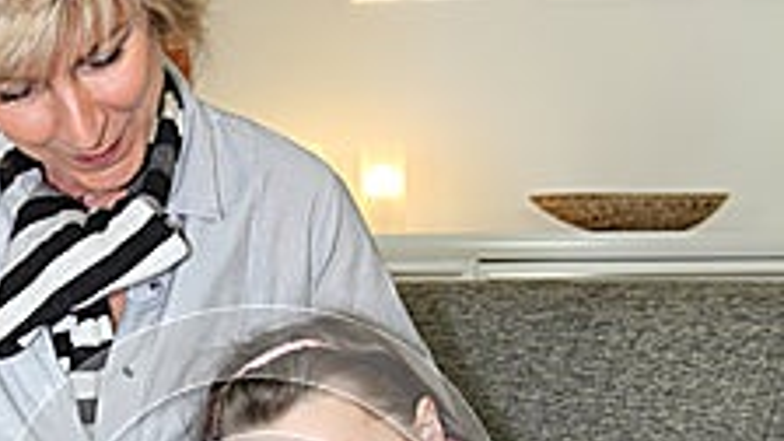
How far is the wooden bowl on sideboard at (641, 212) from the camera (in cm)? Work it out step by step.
Edges: (530, 202), (726, 202)
True size ≈ 39.1 cm
Apparent size = 726 - 530 = 196 px
Focal length ≈ 2340 px
Depth = focal length * true size / apparent size = 2340 * 39.1 / 196 = 466.8 cm
